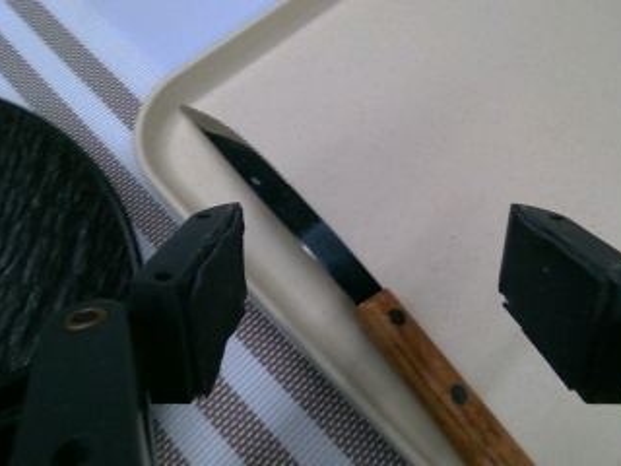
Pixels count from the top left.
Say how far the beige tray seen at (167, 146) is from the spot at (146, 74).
4.3 cm.
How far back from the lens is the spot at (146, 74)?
18.6 cm.
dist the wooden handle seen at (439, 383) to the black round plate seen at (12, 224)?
14.6 cm.
